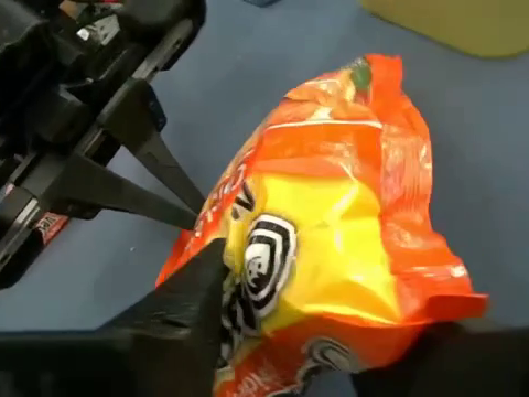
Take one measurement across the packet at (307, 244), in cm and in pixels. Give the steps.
Actual size ~ 6.7 cm
Opposite edges: (261, 125), (357, 370)
Apparent size = sqrt((357 - 261)**2 + (370 - 125)**2) = 263 px
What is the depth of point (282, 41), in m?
0.245
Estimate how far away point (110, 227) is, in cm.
26.1
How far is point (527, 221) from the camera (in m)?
0.110
